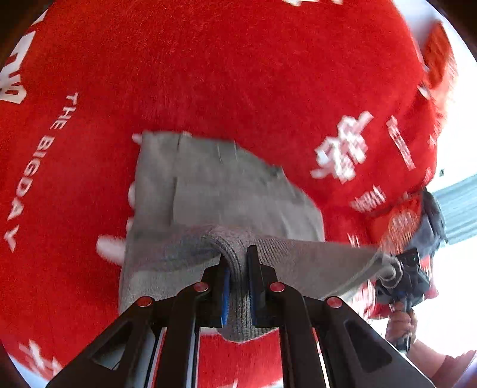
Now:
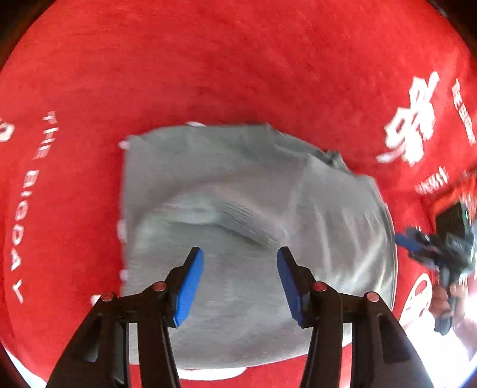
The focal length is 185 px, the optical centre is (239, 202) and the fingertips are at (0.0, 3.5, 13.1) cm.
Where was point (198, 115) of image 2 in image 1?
[188, 126]
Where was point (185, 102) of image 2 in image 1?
[181, 114]
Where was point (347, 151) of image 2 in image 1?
[287, 166]
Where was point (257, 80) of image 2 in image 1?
[229, 108]
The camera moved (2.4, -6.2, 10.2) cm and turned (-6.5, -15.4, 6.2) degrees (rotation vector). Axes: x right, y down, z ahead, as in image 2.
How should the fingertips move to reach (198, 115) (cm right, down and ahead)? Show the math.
Match in image 1: (188, 126)
Lens distortion: too large to triangulate
Estimated depth ≈ 22.5 cm
Right of the camera ≈ -5.6 cm
Down from the camera ≈ -11.7 cm
From the fingertips = (right, down, depth) − fingertips = (-5.6, -11.7, 22.5) − (0.0, 3.5, 13.1) = (-5.6, -15.2, 9.4) cm
Is that point where the fingertips would close? no
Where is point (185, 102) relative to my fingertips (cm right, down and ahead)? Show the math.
Match in image 1: (181, 114)
Lens distortion: too large to triangulate
Estimated depth ≈ 19.9 cm
Right of the camera ≈ -6.7 cm
Down from the camera ≈ -12.5 cm
From the fingertips = (right, down, depth) − fingertips = (-6.7, -12.5, 19.9) − (0.0, 3.5, 13.1) = (-6.7, -16.0, 6.8) cm
Is that point where the fingertips would close? no
